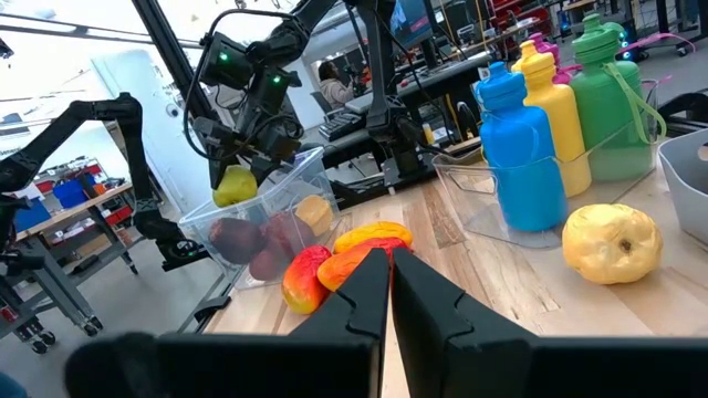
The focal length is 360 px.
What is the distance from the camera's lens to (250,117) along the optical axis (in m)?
0.555

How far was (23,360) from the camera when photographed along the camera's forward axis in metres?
2.857

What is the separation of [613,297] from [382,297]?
0.313m

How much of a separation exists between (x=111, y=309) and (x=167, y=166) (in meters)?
1.574

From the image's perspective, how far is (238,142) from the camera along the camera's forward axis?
54.7cm

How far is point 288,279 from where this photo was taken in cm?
46.6

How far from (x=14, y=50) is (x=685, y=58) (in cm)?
696.0

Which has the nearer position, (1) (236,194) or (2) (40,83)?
(1) (236,194)

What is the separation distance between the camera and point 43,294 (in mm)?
2999

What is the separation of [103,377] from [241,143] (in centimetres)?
54.8

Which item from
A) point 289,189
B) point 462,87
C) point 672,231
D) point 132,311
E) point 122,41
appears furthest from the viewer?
point 122,41

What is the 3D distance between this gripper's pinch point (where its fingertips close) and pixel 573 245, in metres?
0.264

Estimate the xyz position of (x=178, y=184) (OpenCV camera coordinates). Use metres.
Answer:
(-1.997, -0.194, 4.044)

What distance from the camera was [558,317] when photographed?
0.985 feet

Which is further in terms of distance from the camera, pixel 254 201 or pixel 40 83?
pixel 40 83

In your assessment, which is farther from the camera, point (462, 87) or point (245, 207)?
point (462, 87)

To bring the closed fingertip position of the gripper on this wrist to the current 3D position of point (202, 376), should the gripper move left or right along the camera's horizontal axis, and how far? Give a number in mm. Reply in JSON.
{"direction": "left", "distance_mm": 25}

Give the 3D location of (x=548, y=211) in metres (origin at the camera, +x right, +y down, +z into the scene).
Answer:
(0.219, 0.012, 0.401)

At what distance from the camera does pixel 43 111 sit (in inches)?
161.58

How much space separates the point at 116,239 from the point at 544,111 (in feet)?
13.408

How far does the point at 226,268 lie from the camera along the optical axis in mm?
580

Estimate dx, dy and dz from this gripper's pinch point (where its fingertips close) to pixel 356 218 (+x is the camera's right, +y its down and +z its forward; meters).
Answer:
(-0.005, 0.015, 0.595)

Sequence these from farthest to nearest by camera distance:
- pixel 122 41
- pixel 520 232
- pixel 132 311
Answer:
pixel 122 41
pixel 132 311
pixel 520 232

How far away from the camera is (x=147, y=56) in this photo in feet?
12.633

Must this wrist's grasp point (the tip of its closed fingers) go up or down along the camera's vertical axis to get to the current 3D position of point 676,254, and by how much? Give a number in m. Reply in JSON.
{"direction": "down", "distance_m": 0.029}

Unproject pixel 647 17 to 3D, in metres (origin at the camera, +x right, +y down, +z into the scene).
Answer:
(3.697, -2.319, 4.454)

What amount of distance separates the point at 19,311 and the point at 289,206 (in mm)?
3516
